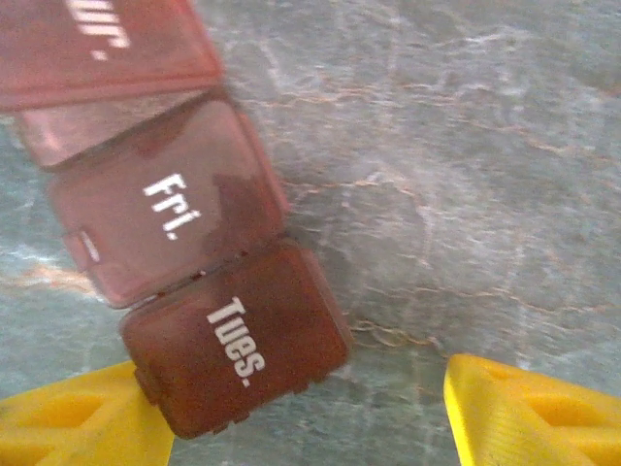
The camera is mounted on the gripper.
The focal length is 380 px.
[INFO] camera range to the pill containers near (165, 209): 6.8 centimetres
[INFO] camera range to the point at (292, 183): 9.3 centimetres
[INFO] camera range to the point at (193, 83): 6.8 centimetres
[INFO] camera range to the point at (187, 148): 6.8 centimetres
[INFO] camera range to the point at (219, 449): 9.7 centimetres
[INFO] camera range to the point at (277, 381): 7.2 centimetres
